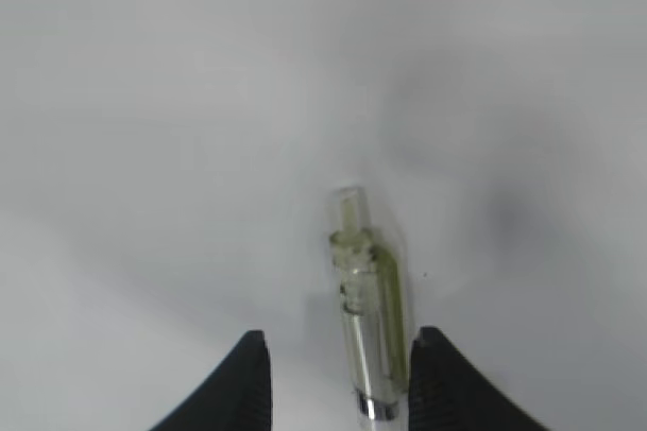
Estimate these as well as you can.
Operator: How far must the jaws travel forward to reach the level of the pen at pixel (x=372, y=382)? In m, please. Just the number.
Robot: 0.010
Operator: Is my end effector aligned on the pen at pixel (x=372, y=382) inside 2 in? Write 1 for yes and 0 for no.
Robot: 1
